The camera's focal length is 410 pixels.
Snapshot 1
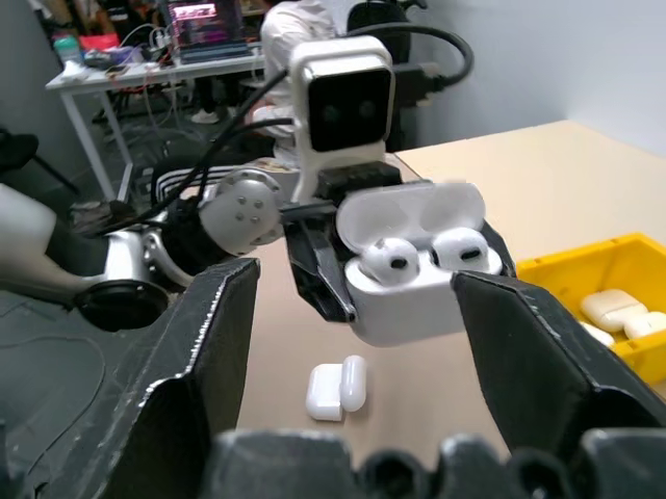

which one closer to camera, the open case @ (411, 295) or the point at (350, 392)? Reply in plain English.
Going with the open case @ (411, 295).
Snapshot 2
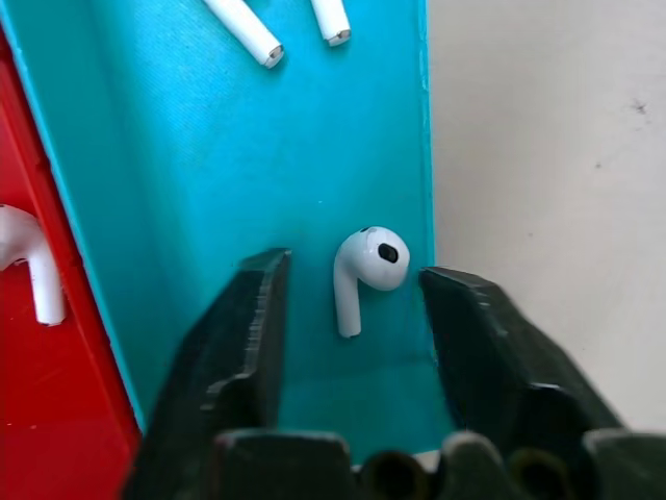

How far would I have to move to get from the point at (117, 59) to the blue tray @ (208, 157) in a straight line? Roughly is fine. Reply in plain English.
That's roughly 0.03 m.
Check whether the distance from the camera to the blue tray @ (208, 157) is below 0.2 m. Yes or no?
Yes
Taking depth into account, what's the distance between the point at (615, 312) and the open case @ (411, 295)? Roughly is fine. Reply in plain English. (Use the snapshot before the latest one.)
Close to 0.33 m.
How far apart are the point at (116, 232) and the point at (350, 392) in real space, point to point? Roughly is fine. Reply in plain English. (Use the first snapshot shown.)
Just about 0.22 m.
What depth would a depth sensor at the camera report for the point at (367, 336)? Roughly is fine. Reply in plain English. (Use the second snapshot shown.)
0.11 m or so.
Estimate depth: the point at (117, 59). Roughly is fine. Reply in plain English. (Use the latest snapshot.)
Approximately 0.10 m.
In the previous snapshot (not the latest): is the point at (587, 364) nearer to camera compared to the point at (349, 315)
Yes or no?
Yes
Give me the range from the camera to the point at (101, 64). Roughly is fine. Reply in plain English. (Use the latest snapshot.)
0.09 m, roughly.
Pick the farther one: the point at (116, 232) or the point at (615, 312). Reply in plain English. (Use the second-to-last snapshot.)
My answer is the point at (615, 312).
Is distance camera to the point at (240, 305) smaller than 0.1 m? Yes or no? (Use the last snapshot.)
Yes
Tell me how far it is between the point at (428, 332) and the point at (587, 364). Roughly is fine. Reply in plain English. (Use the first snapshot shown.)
I'd say 0.08 m.
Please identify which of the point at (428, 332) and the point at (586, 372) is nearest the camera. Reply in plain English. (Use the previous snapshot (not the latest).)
The point at (586, 372) is nearer.
